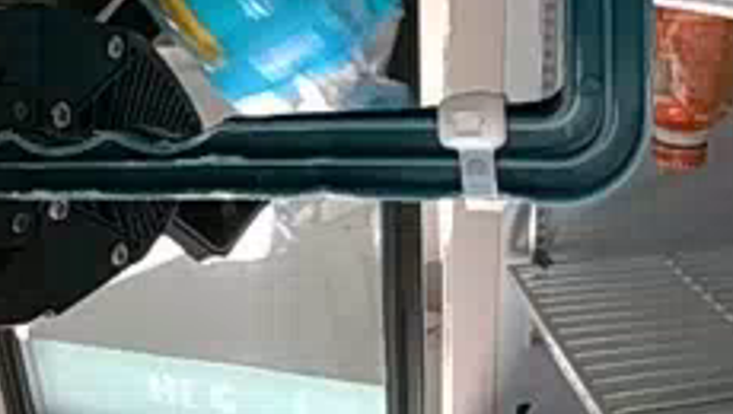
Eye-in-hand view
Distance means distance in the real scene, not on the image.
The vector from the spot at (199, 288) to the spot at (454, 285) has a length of 28.0 centimetres.
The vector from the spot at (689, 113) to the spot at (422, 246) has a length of 26.9 centimetres.
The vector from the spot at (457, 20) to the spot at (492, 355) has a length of 32.4 centimetres.
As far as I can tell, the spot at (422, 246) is 63.4 centimetres from the camera.
